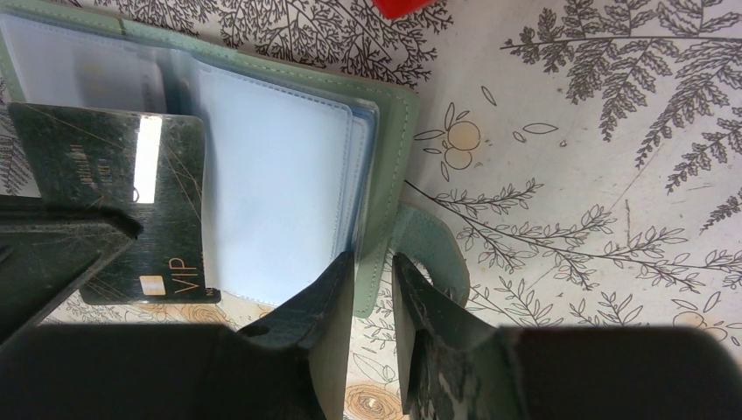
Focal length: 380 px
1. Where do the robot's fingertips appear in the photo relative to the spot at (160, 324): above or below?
Above.
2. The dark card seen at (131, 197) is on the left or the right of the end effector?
left
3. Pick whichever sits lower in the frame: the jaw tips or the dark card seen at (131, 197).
The jaw tips.
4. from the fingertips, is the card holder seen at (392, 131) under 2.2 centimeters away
No
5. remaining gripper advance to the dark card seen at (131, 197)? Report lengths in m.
0.010 meters.
